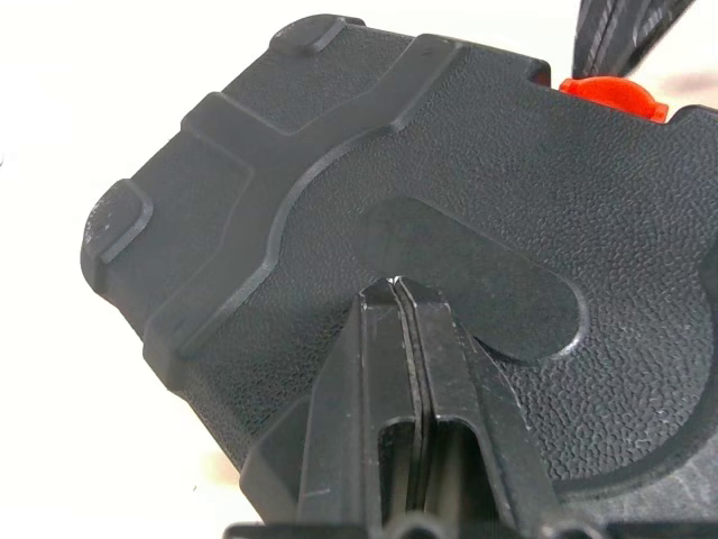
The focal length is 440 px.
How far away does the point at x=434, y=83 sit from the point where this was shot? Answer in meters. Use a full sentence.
From the viewpoint of this photo, the point at x=434, y=83 is 0.130 m away.
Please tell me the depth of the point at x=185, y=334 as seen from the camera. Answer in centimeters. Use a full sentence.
The point at x=185, y=334 lies at roughly 10.7 cm from the camera.
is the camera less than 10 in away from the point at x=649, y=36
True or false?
True.
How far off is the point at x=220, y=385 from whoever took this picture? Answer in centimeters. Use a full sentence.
The distance from the camera to the point at x=220, y=385 is 10.1 cm.
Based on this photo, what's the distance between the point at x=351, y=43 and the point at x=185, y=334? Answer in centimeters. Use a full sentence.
Taking depth into account, the point at x=351, y=43 and the point at x=185, y=334 are 10.8 cm apart.
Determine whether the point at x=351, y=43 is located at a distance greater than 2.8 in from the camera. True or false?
True.
